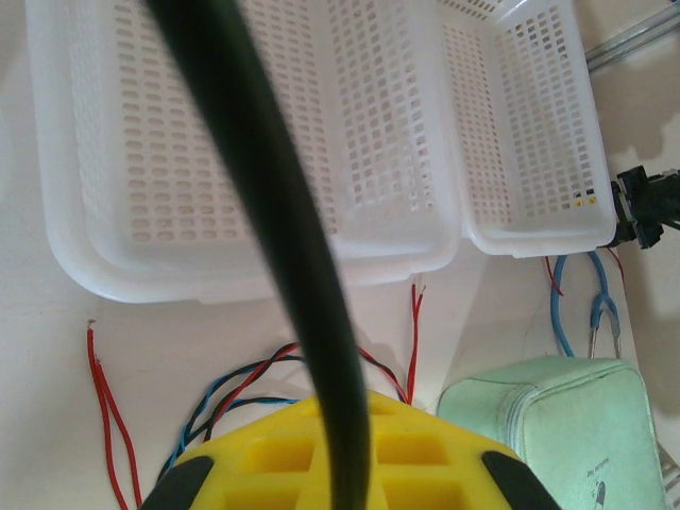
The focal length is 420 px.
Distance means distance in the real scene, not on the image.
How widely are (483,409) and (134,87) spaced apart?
0.388m

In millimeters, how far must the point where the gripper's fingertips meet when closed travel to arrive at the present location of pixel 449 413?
349

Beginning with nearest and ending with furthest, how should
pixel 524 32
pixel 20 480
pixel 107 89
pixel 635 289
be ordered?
1. pixel 20 480
2. pixel 107 89
3. pixel 524 32
4. pixel 635 289

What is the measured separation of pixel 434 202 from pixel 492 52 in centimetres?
35.0

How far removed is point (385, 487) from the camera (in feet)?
0.191

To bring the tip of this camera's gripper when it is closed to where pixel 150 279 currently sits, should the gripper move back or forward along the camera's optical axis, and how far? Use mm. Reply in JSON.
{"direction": "forward", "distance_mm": 102}

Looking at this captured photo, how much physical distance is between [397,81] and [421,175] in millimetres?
86

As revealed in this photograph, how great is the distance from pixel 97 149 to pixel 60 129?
0.256 feet

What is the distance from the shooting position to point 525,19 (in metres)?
0.531

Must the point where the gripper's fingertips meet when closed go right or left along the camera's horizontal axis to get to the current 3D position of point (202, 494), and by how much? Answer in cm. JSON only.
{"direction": "left", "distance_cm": 2.0}

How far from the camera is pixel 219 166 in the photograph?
0.327 meters

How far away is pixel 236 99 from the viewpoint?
36 mm

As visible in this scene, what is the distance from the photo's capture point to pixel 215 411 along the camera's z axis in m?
0.298

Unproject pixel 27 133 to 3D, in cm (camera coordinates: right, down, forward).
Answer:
(-20.0, -7.7, 26.4)

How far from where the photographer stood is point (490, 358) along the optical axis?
47.4cm

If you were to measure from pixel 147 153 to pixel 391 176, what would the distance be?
0.191 metres

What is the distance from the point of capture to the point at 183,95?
12.58 inches

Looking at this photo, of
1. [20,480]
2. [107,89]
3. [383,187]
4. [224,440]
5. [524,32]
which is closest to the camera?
[224,440]

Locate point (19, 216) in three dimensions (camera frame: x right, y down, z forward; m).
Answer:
(-0.198, -0.024, 0.255)

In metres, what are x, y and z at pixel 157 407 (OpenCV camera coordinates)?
(-0.124, 0.104, 0.281)

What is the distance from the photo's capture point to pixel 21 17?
273mm

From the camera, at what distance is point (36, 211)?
0.260 m

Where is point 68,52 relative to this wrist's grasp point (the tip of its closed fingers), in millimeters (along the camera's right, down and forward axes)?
(-131, -131, 103)

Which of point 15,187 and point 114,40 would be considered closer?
point 15,187

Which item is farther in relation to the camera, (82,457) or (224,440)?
(82,457)

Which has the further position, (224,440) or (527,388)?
(527,388)

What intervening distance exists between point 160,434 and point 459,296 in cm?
32.0
